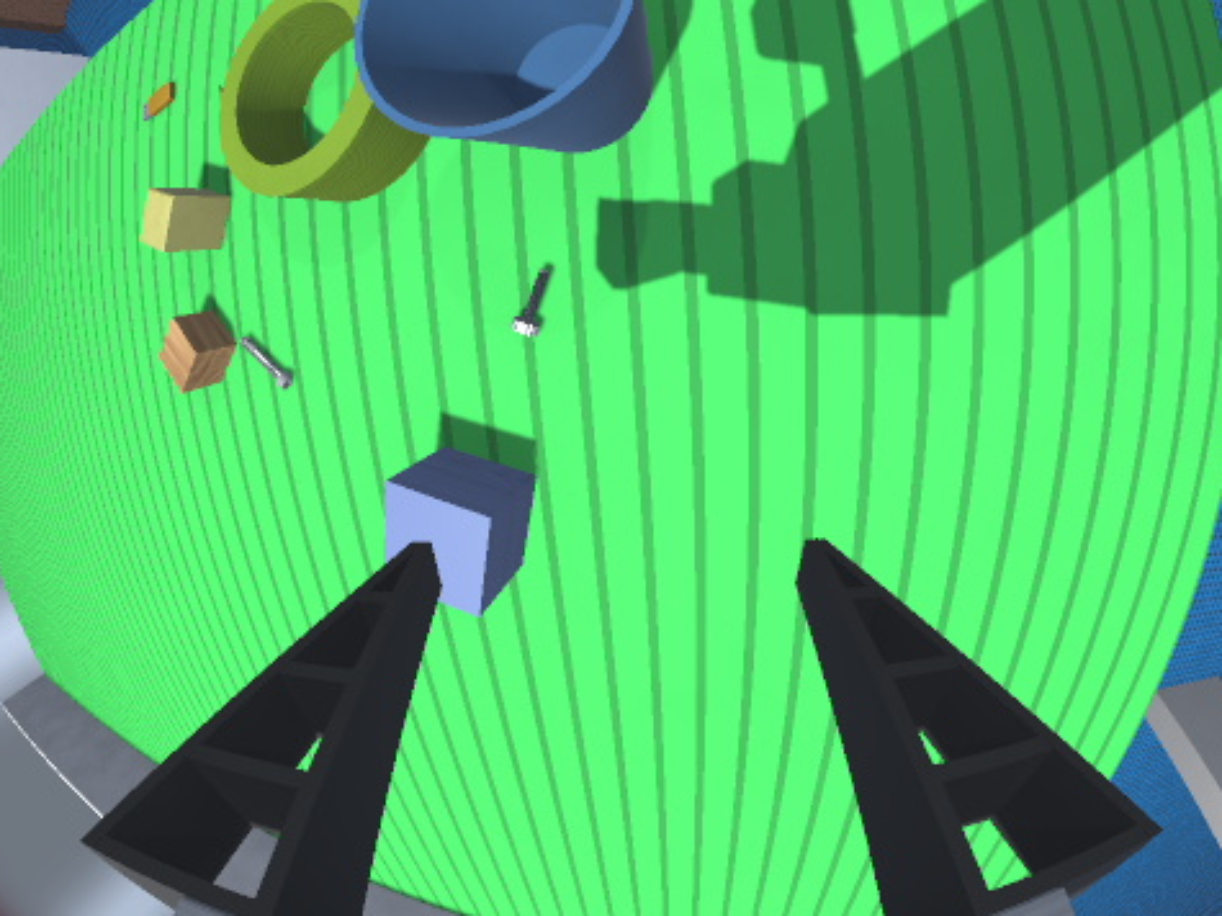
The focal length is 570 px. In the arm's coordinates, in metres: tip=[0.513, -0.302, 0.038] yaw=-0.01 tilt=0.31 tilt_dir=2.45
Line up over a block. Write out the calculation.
Block: pixel (461, 523)
Where the gripper would land: (696, 409)
Offset right in the image ≈ -0.084 m
Offset up in the image ≈ -0.038 m
Image right, in the arm's axes = (cos(yaw), sin(yaw)) = (cos(-0.01), sin(-0.01)) = (1.000, -0.010)
Image up, in the arm's axes = (-sin(yaw), cos(yaw)) = (0.010, 1.000)
Move = offset right * image right + offset up * image up = -0.084 * (1.000, -0.010) + (-0.038) * (0.010, 1.000) = (-0.084, -0.037) m
New position = tip + move = (0.513, -0.302) + (-0.084, -0.037) = (0.429, -0.339) m
Length of the move = sqrt((-0.084)^2 + (-0.037)^2) = 0.092 m
Lined up already (within 0.02 m)? 0.092 >= 0.02, so no
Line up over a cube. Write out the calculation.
Cube: pixel (196, 351)
Where the gripper would land: (696, 409)
Offset right in the image ≈ -0.264 m
Offset up in the image ≈ 0.030 m
Image right, in the arm's axes = (cos(yaw), sin(yaw)) = (cos(-0.01), sin(-0.01)) = (1.000, -0.010)
Image up, in the arm's axes = (-sin(yaw), cos(yaw)) = (0.010, 1.000)
Move = offset right * image right + offset up * image up = -0.264 * (1.000, -0.010) + 0.030 * (0.010, 1.000) = (-0.264, 0.033) m
New position = tip + move = (0.513, -0.302) + (-0.264, 0.033) = (0.249, -0.269) m
Length of the move = sqrt((-0.264)^2 + 0.033^2) = 0.266 m
Lined up already (within 0.02 m)? 0.266 >= 0.02, so no
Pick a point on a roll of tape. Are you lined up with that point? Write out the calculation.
Roll of tape: pixel (281, 96)
Where the gripper would land: (696, 409)
Offset right in the image ≈ -0.199 m
Offset up in the image ≈ 0.158 m
Image right, in the arm's axes = (cos(yaw), sin(yaw)) = (cos(-0.01), sin(-0.01)) = (1.000, -0.010)
Image up, in the arm's axes = (-sin(yaw), cos(yaw)) = (0.010, 1.000)
Move = offset right * image right + offset up * image up = -0.199 * (1.000, -0.010) + 0.158 * (0.010, 1.000) = (-0.197, 0.160) m
New position = tip + move = (0.513, -0.302) + (-0.197, 0.160) = (0.316, -0.142) m
Length of the move = sqrt((-0.197)^2 + 0.160^2) = 0.254 m
Lined up (within 0.02 m)? 0.254 >= 0.02, so no
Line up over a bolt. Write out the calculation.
Bolt: pixel (531, 310)
Where the gripper would land: (696, 409)
Offset right in the image ≈ -0.067 m
Offset up in the image ≈ 0.040 m
Image right, in the arm's axes = (cos(yaw), sin(yaw)) = (cos(-0.01), sin(-0.01)) = (1.000, -0.010)
Image up, in the arm's axes = (-sin(yaw), cos(yaw)) = (0.010, 1.000)
Move = offset right * image right + offset up * image up = -0.067 * (1.000, -0.010) + 0.040 * (0.010, 1.000) = (-0.067, 0.041) m
New position = tip + move = (0.513, -0.302) + (-0.067, 0.041) = (0.446, -0.261) m
Length of the move = sqrt((-0.067)^2 + 0.041^2) = 0.079 m
Lined up already (within 0.02 m)? 0.079 >= 0.02, so no
